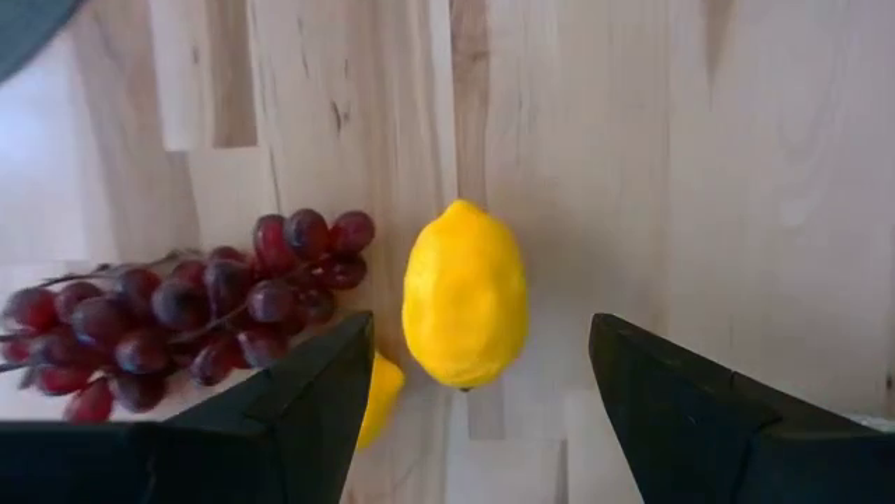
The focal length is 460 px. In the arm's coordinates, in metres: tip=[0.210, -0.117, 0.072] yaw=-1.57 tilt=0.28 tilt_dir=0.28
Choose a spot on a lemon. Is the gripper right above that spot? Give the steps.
Lemon: pixel (464, 311)
Spot straight below the gripper: (491, 304)
Gap right in the picture ≈ -0.008 m
Gap up in the picture ≈ -0.003 m
Picture right, in the arm's axes = (cos(yaw), sin(yaw)) = (cos(-1.57), sin(-1.57)) = (0.001, -1.000)
Picture up, in the arm's axes = (-sin(yaw), cos(yaw)) = (1.000, 0.001)
Move = gap right · picture right + gap up · picture up = -0.008 · (0.001, -1.000) + (-0.003) · (1.000, 0.001) = (-0.003, 0.008) m
New position = tip + move = (0.210, -0.117) + (-0.003, 0.008) = (0.207, -0.109) m
Distance to move = √((-0.003)² + 0.008²) = 0.009 m
Lined up (within 0.02 m)? 0.009 < 0.02, so yes
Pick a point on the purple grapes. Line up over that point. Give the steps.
Purple grapes: pixel (167, 315)
Spot straight below the gripper: (491, 304)
Gap right in the picture ≈ -0.119 m
Gap up in the picture ≈ -0.008 m
Picture right, in the arm's axes = (cos(yaw), sin(yaw)) = (cos(-1.57), sin(-1.57)) = (0.001, -1.000)
Picture up, in the arm's axes = (-sin(yaw), cos(yaw)) = (1.000, 0.001)
Move = gap right · picture right + gap up · picture up = -0.119 · (0.001, -1.000) + (-0.008) · (1.000, 0.001) = (-0.008, 0.119) m
New position = tip + move = (0.210, -0.117) + (-0.008, 0.119) = (0.202, 0.002) m
Distance to move = √((-0.008)² + 0.119²) = 0.119 m
Lined up before moving (within 0.02 m)? 0.119 ≥ 0.02, so no
